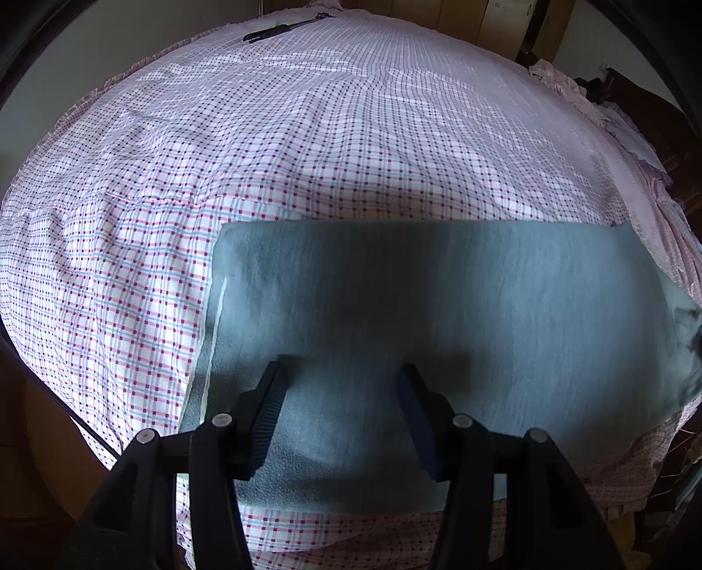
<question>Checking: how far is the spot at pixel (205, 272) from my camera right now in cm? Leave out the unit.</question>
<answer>12.6</answer>
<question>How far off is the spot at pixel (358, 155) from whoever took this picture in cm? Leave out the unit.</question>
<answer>14.9</answer>
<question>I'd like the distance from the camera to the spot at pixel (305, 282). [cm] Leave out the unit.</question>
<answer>12.1</answer>
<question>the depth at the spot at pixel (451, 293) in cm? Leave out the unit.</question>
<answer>12.5</answer>
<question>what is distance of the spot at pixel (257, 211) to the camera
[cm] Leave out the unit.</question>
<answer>12.8</answer>
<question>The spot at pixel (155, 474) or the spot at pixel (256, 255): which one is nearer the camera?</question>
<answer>spot at pixel (155, 474)</answer>
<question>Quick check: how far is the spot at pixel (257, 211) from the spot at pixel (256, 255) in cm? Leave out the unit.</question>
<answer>2.5</answer>
